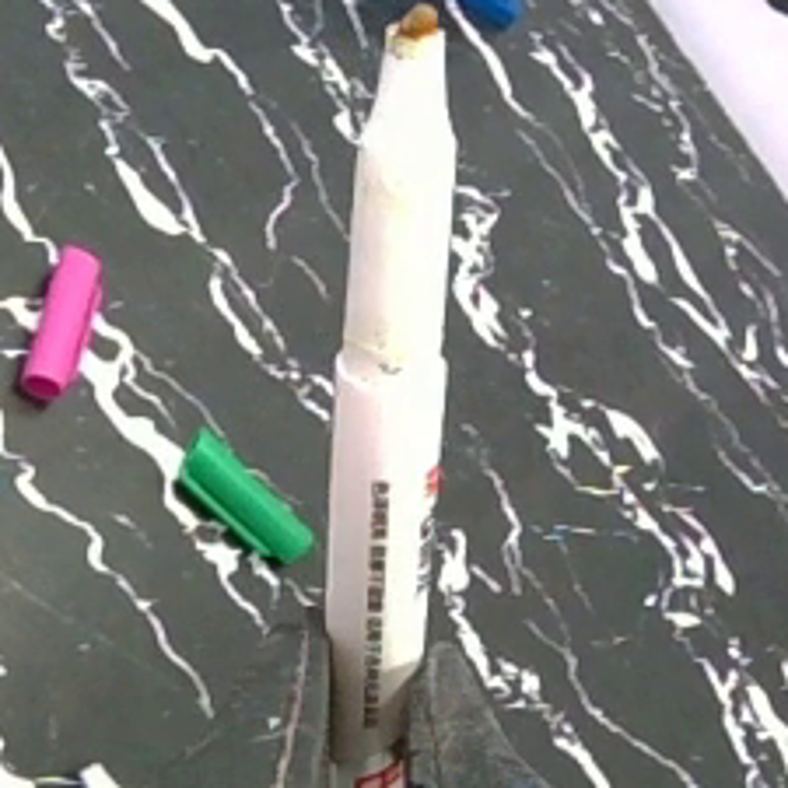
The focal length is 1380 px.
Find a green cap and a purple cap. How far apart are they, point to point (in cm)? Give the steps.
Green cap: at (225, 492), depth: about 35.9 cm
Purple cap: at (71, 299), depth: about 35.1 cm
Gap across the image: about 6.2 cm
Depth gap = 35.9 - 35.1 = 0.8 cm
Distance = sqrt(gap across the image^2 + depth gap^2) = sqrt(6.2^2 + 0.8^2) = 6.3 cm
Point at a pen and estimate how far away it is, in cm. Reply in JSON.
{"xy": [390, 379], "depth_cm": 12.0}
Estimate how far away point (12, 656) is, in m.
0.31
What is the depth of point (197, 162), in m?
0.41
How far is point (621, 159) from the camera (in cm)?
56.6
